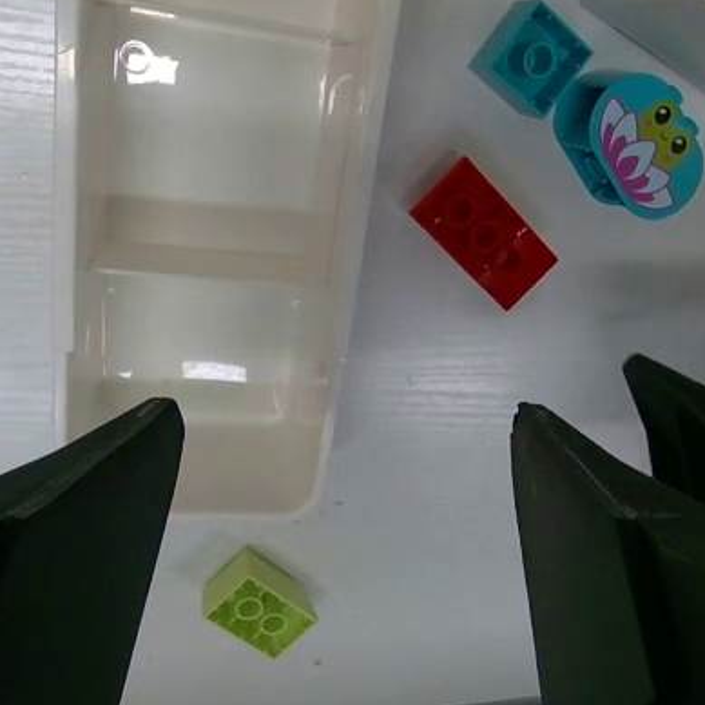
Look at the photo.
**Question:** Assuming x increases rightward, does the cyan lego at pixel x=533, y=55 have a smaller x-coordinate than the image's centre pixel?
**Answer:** No.

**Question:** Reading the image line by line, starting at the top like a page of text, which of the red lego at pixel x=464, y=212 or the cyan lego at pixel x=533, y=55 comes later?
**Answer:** The red lego.

